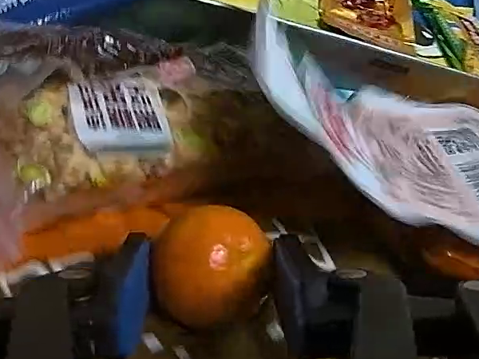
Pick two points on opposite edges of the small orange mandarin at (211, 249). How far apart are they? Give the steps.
Physical size ≈ 3.1 cm
Edges: (211, 204), (211, 329)
Apparent size = 329 − 204 = 125 px
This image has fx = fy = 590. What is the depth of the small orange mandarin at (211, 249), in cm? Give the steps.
Distance from the camera = focal length × physical size ÷ apparent size = 590 × 3.1 ÷ 125 = 14.6 cm
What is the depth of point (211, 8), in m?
0.244
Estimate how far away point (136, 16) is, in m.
0.231
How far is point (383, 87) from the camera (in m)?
0.291
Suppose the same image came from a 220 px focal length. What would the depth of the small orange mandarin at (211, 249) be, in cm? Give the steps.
Distance from the camera = focal length × physical size ÷ apparent size = 220 × 3.1 ÷ 125 = 5.5 cm
